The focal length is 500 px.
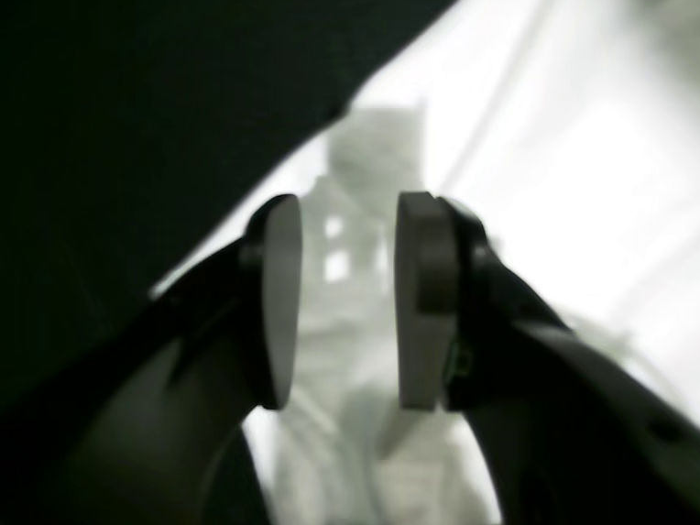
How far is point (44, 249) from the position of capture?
0.260 metres

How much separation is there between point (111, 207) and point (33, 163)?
52mm

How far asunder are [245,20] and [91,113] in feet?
0.295

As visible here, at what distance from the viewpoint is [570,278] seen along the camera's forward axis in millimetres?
173

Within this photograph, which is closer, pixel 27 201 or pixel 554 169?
pixel 554 169

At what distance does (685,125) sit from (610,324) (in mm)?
69

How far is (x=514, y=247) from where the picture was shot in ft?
0.582

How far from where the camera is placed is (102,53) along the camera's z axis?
0.226 m

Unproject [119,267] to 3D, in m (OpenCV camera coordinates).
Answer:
(-0.111, 0.002, 0.244)

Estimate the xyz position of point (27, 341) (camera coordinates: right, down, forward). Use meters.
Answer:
(-0.177, 0.043, 0.277)

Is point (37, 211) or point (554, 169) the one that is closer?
point (554, 169)

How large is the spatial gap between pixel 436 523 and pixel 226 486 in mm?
105

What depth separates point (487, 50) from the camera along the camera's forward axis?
16.9cm

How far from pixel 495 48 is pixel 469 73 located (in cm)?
1.1

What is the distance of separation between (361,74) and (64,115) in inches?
5.89

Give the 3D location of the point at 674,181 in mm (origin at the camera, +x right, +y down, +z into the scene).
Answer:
(104, -26, 156)

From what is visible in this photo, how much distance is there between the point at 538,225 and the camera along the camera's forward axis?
17.3 cm

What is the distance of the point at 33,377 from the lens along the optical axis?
0.919 ft

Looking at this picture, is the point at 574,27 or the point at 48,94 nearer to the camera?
the point at 574,27

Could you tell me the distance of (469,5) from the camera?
16.9 centimetres

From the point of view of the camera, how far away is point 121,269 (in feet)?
0.799
